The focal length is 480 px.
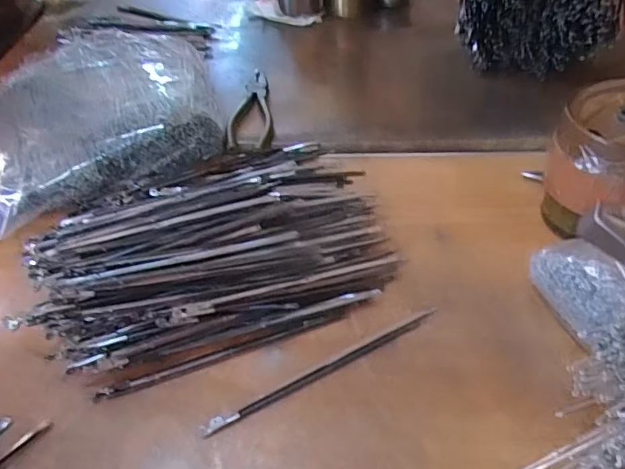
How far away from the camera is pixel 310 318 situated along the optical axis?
0.365 m

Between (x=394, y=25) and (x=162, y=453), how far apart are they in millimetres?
698

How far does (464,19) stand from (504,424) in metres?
0.440

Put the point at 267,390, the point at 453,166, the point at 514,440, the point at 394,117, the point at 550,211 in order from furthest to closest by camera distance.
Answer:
the point at 394,117 → the point at 453,166 → the point at 550,211 → the point at 267,390 → the point at 514,440

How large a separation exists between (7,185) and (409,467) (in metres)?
0.401

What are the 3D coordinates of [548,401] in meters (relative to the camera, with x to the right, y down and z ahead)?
(0.151, 0.107, 0.309)

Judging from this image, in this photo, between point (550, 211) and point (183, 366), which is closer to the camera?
point (183, 366)

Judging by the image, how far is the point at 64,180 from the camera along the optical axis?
429 mm

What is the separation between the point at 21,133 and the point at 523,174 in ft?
1.607

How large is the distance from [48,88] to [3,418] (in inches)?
13.28

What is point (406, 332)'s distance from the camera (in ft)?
1.173

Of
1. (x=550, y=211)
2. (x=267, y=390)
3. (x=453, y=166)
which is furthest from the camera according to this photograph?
(x=453, y=166)

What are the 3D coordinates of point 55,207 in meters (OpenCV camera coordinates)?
(-0.248, -0.026, 0.467)

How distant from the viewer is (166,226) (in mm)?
369

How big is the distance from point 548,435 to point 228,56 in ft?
1.880

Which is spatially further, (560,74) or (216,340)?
(560,74)

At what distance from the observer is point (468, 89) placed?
563 millimetres

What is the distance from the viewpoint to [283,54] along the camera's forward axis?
0.661 m

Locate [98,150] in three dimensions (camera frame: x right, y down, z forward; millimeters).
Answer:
(-204, -80, 460)

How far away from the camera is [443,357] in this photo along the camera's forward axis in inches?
13.35

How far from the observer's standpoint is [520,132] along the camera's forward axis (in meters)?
0.498

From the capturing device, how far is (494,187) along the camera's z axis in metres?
0.470
